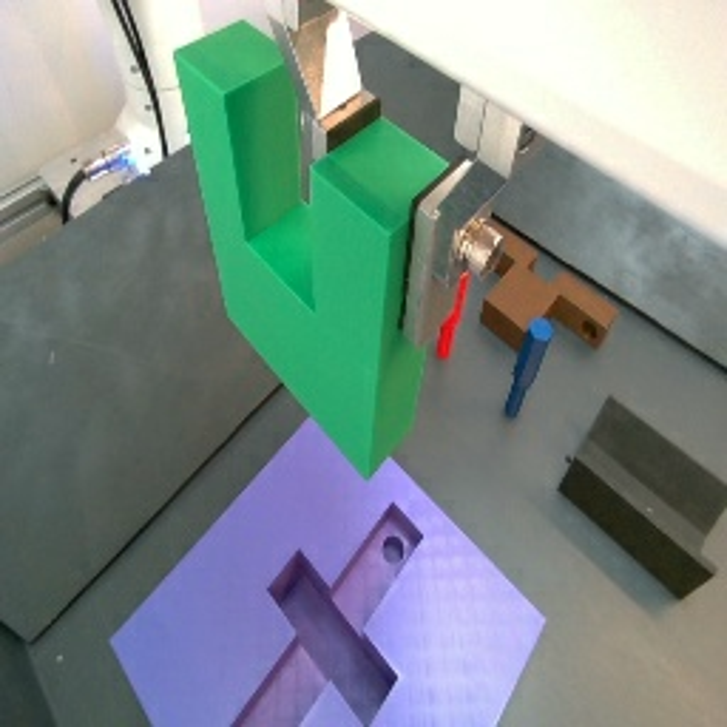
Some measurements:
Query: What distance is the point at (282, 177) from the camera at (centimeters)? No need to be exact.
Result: Depth: 19 cm.
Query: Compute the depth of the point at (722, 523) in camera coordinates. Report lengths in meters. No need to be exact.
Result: Somewhere near 0.42 m.
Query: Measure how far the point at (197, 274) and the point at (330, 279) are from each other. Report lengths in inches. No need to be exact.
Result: It comes to 13 in.
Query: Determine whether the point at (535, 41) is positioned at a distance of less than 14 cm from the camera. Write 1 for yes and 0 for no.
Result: 1
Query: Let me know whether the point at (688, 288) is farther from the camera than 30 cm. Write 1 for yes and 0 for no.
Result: 1
